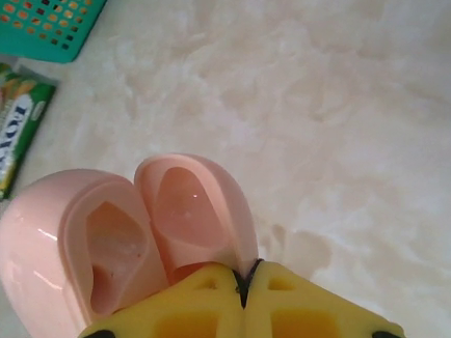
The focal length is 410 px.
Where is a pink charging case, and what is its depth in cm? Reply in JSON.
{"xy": [91, 242], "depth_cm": 7.9}
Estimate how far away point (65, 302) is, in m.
0.071
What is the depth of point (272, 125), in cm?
25.6
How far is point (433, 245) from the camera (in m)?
0.181
